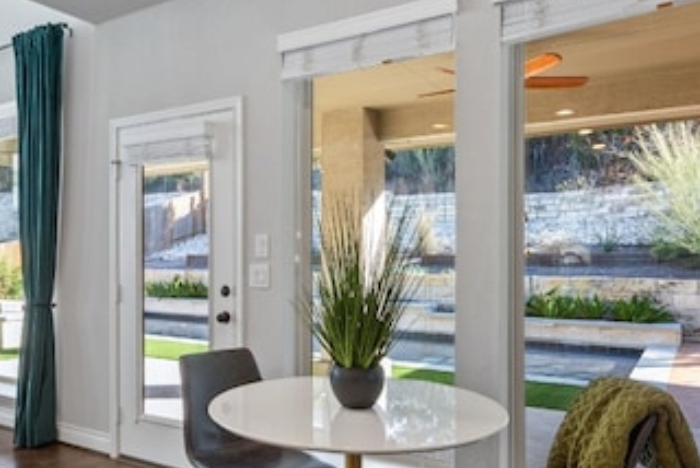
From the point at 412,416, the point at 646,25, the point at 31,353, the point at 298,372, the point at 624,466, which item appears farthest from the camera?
the point at 31,353

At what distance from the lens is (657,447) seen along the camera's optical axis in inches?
77.1

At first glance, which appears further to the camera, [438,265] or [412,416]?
[438,265]

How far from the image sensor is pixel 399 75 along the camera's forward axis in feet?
10.5

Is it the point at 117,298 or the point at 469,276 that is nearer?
the point at 469,276

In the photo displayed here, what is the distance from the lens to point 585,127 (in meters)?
2.78

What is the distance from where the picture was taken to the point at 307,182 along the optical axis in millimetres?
3346

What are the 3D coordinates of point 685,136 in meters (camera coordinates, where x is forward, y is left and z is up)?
(2.60, -1.21, 0.35)

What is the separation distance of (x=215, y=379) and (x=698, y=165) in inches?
80.6

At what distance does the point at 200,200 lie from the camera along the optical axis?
365 centimetres

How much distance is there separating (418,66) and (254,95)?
33.9 inches

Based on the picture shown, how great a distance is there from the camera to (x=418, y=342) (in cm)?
314

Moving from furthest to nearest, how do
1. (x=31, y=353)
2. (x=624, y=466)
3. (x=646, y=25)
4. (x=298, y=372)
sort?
1. (x=31, y=353)
2. (x=298, y=372)
3. (x=646, y=25)
4. (x=624, y=466)

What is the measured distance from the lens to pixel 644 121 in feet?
8.83

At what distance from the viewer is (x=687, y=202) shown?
2609mm

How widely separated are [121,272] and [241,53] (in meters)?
1.51

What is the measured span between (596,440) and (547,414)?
39.0 inches

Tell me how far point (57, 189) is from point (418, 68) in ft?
8.15

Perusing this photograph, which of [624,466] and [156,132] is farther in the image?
[156,132]

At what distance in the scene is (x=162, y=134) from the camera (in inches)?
145

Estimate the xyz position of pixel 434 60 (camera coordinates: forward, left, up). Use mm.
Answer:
(3060, -360, 778)

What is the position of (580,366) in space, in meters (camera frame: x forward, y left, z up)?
(2.81, -0.93, -0.55)

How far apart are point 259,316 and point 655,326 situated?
177cm
